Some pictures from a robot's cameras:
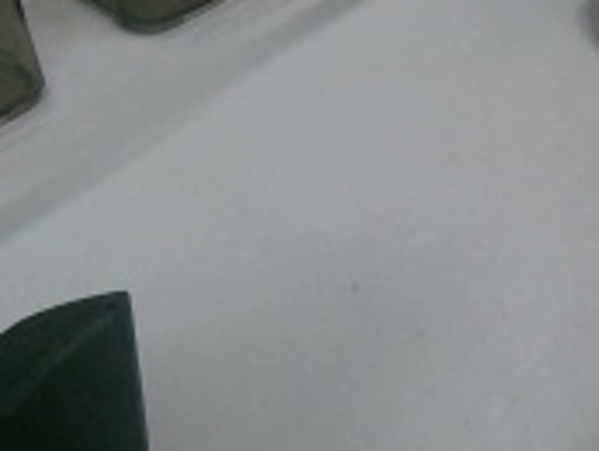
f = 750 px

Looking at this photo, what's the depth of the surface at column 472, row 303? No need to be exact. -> ~17cm.
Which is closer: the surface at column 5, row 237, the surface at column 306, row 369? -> The surface at column 306, row 369.
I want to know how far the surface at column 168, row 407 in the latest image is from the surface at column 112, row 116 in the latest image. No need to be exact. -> ~9cm.
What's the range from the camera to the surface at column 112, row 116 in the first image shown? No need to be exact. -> ~21cm.
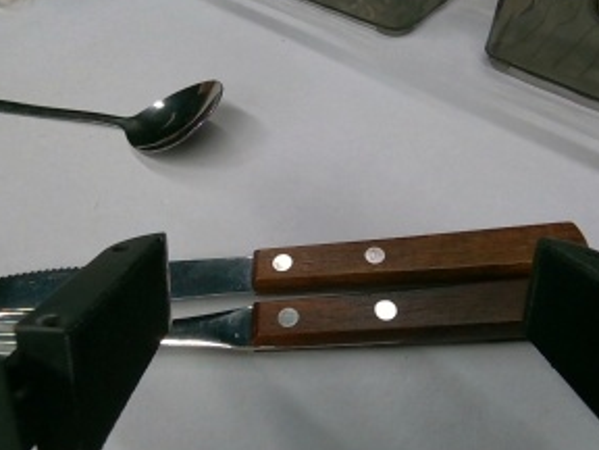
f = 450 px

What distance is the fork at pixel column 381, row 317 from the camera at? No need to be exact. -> ~12cm.
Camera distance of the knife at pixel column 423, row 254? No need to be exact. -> ~13cm.
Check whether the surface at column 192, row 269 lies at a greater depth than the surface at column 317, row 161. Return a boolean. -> False
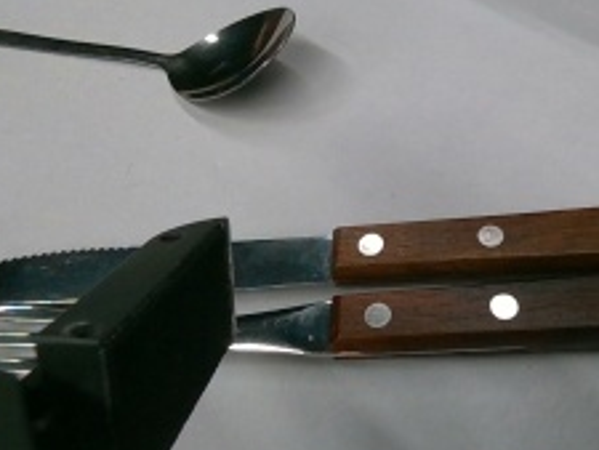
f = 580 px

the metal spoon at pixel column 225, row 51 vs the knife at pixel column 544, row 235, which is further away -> The metal spoon.
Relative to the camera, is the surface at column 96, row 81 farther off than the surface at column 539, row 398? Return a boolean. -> True
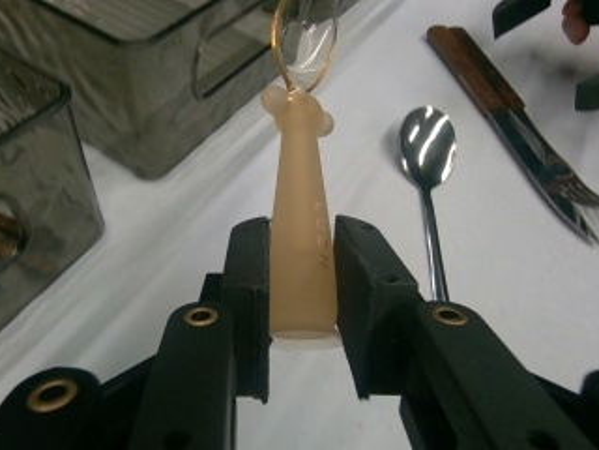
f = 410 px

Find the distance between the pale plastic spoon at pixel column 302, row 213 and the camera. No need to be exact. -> ~11cm.
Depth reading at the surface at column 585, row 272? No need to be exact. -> ~23cm.
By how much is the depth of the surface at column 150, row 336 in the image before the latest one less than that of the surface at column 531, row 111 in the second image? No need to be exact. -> 10cm.
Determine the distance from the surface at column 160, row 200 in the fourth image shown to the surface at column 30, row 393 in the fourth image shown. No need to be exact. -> ~15cm.
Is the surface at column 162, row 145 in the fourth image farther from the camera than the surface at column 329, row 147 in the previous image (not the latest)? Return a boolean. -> True
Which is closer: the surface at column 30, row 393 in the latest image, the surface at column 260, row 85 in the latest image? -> The surface at column 30, row 393 in the latest image.
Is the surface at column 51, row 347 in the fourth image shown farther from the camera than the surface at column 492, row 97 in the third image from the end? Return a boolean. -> False
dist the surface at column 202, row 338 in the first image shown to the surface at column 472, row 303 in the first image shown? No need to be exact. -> ~6cm.
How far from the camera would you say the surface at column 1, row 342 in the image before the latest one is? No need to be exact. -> ~15cm.
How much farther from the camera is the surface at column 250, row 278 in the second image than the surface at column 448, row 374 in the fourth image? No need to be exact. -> 8cm.
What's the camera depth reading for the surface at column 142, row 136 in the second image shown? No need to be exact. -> ~18cm.
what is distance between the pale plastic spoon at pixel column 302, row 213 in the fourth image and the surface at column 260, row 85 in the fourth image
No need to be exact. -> ~17cm.
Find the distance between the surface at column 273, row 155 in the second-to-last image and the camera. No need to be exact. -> ~17cm.
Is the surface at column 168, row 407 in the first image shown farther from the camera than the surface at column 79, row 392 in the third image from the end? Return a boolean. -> True
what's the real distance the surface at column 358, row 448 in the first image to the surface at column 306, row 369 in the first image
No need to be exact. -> ~2cm.
